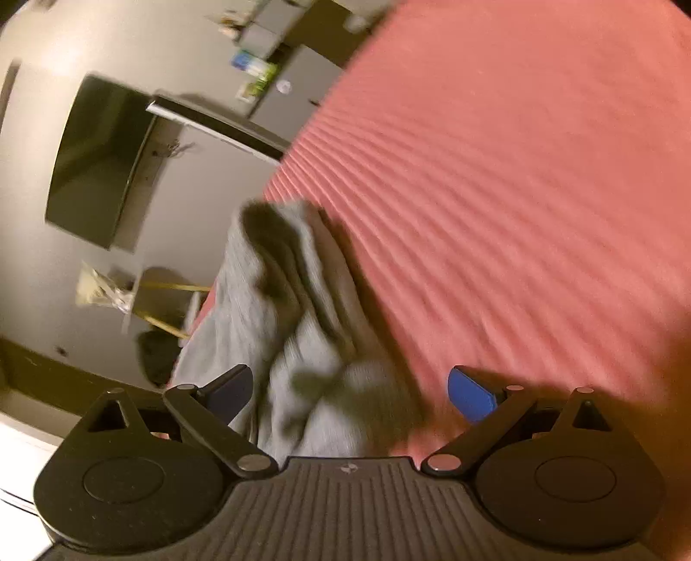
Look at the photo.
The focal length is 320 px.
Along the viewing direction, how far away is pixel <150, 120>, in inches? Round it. about 50 inches
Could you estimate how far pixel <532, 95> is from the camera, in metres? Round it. about 0.17 metres
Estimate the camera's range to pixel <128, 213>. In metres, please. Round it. about 1.60 metres
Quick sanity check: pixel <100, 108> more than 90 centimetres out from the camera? yes
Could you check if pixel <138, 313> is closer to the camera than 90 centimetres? no
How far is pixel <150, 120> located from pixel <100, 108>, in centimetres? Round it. about 33 centimetres
